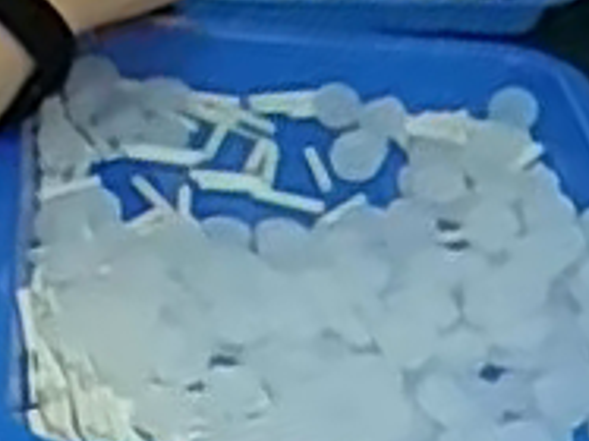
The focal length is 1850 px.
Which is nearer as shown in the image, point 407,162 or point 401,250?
point 401,250

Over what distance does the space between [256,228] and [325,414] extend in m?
0.14

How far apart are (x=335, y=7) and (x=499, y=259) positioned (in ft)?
0.67

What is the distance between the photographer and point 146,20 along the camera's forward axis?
796mm

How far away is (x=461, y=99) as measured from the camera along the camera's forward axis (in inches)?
34.23

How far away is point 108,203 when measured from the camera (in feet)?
2.42

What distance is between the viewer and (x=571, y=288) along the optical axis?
722mm

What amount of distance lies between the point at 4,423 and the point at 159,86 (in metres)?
0.27

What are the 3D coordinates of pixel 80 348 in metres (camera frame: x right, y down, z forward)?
(-0.075, 0.045, 0.644)

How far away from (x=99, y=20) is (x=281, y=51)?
109 mm

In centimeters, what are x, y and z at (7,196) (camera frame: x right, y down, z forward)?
(-11.0, -0.9, 71.0)

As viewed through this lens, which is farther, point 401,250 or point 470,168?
point 470,168

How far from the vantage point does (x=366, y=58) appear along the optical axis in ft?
2.82

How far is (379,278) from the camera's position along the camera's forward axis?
70.8cm

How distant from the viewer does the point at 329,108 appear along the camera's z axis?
845 millimetres

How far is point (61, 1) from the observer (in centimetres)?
73.1

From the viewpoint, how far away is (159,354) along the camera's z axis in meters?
0.65

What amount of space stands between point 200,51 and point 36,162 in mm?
117

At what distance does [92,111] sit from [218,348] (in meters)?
0.17

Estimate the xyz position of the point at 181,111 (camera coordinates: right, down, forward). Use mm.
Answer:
(-50, -48, 818)
